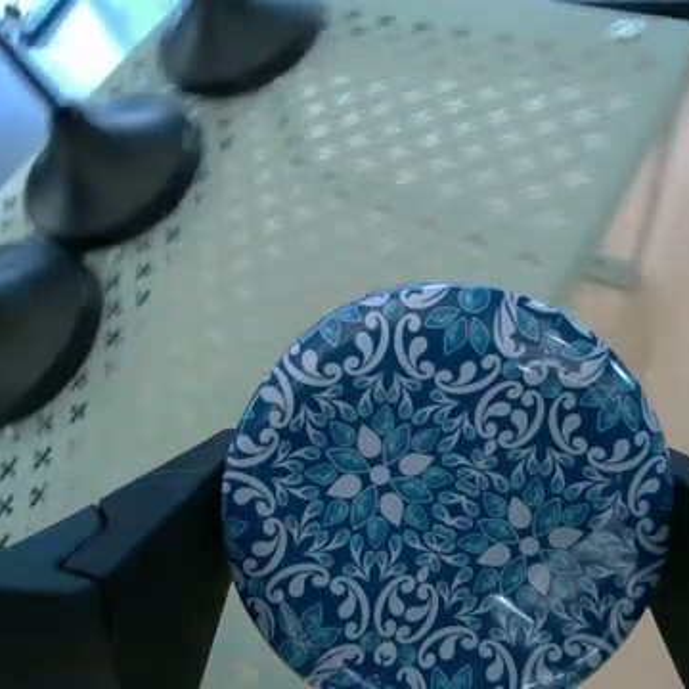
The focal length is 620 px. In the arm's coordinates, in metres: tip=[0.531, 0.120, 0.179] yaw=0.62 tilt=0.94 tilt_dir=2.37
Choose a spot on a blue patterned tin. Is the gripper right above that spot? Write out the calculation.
Blue patterned tin: pixel (446, 481)
Going straight down, the gripper lands at: (428, 458)
Gap right in the picture ≈ 0.007 m
Gap up in the picture ≈ -0.013 m
Picture right, in the arm's axes = (cos(yaw), sin(yaw)) = (cos(0.62), sin(0.62)) = (0.814, 0.581)
Picture up, in the arm's axes = (-sin(yaw), cos(yaw)) = (-0.581, 0.814)
Move = gap right × picture right + gap up × picture up = 0.007 × (0.814, 0.581) + (-0.013) × (-0.581, 0.814) = (0.013, -0.007) m
Goal = tip + move = (0.531, 0.120) + (0.013, -0.007) = (0.544, 0.113) m
Length of the move = √(0.013² + (-0.007)²) = 0.015 m
Lined up (within 0.02 m)? 0.015 < 0.02, so yes
